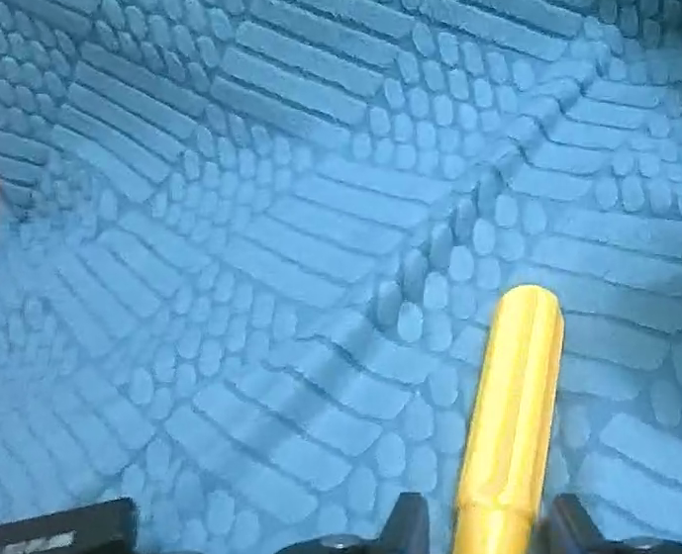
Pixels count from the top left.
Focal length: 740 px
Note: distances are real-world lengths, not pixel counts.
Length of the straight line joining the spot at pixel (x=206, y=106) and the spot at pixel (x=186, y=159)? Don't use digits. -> Twenty-four millimetres
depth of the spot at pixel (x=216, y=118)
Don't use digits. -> Two hundred sixty-eight millimetres
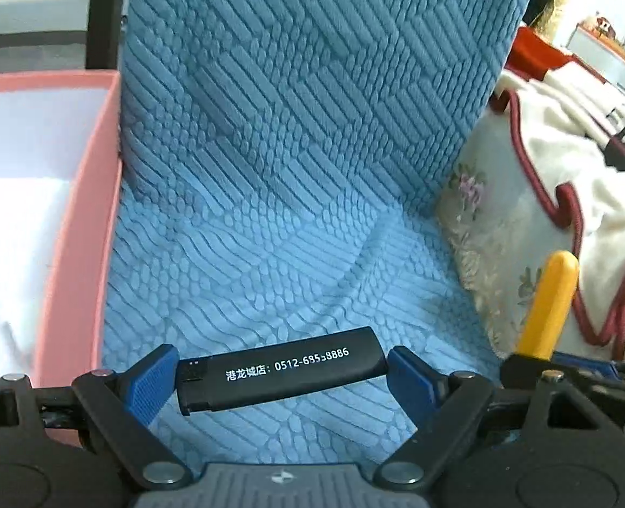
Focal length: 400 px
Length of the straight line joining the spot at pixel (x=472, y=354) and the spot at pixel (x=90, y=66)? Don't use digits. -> Four hundred fifty-three millimetres
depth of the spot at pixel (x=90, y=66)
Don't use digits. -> Three hundred eight millimetres
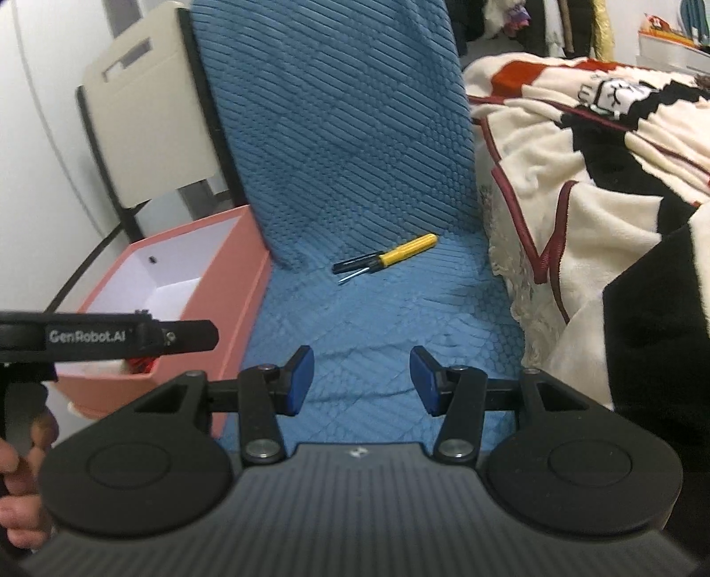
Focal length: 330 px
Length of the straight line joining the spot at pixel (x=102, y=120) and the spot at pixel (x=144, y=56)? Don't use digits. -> One hundred seventy-five millimetres
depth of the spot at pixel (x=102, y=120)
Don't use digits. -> Four hundred nineteen millimetres
